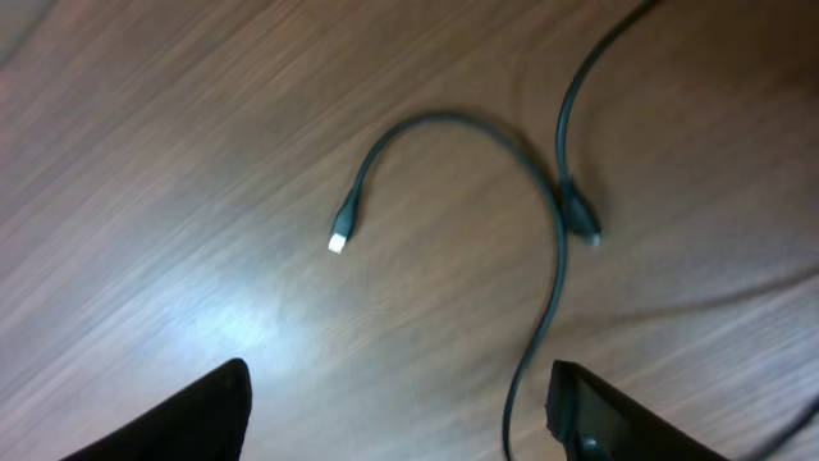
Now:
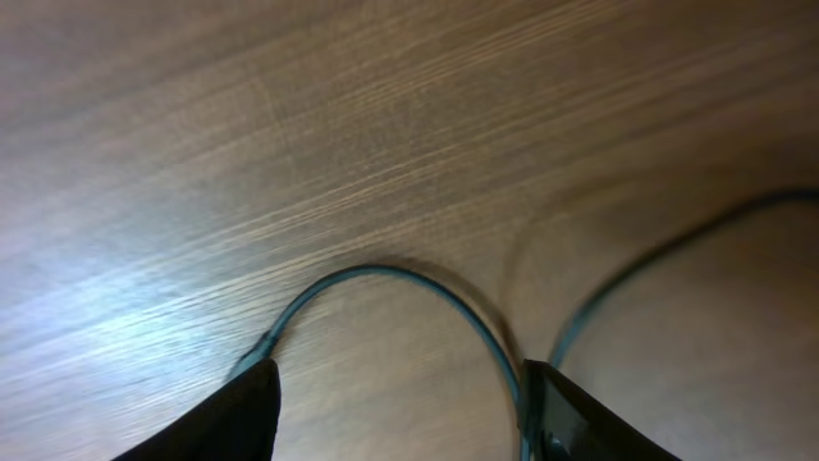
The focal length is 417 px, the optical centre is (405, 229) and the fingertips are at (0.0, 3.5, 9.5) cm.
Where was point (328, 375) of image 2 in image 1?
[403, 212]
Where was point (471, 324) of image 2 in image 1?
[497, 143]
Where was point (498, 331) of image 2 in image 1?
[519, 141]
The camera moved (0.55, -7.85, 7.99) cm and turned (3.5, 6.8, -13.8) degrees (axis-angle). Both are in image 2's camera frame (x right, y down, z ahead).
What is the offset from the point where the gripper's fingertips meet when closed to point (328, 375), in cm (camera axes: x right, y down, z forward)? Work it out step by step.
In image 1: (403, 212)
Lens distortion: small
Without the rotation = (403, 212) rotated by (-3.5, -6.8, 13.8) degrees = (355, 231)
Disparity in y = 231 − 375 = -144 px
Pixels from centre = 231 − 229 = 2 px
Depth = (focal length × move down − pixels from centre × move ahead) ÷ disparity = (417 × (-7.85) − 2 × 7.99) ÷ (-144) = (-3273.45 − 15.98) ÷ (-144) = -3289.43 ÷ (-144) = 22.8 cm
Right of the camera = (x − centre x) × depth ÷ focal length = (328 − 405) × 22.8 ÷ 417 = -4.2 cm
Down from the camera = (y − centre y) × depth ÷ focal length = (375 − 229) × 22.8 ÷ 417 = 8.0 cm
From the fingertips = (right, down, depth) − fingertips = (-4.2, 8.0, 22.8) − (0.0, 3.5, 9.5) = (-4.2, 4.5, 13.3) cm
Would closing now pinch that exact spot? no
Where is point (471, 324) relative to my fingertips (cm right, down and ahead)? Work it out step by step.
In image 1: (497, 143)
Lens distortion: small
Without the rotation = (497, 143) rotated by (-3.5, -6.8, 13.8) degrees = (460, 188)
Disparity in y = 188 − 324 = -136 px
Pixels from centre = 188 − 229 = -41 px
Depth = (focal length × move down − pixels from centre × move ahead) ÷ disparity = (417 × (-7.85) − (-41) × 7.99) ÷ (-136) = (-3273.45 − (-327.59)) ÷ (-136) = -2945.86 ÷ (-136) = 21.7 cm
Right of the camera = (x − centre x) × depth ÷ focal length = (471 − 405) × 21.7 ÷ 417 = 3.4 cm
Down from the camera = (y − centre y) × depth ÷ focal length = (324 − 229) × 21.7 ÷ 417 = 4.9 cm
From the fingertips = (right, down, depth) − fingertips = (3.4, 4.9, 21.7) − (0.0, 3.5, 9.5) = (3.4, 1.4, 12.2) cm
Would closing now pinch that exact spot? no
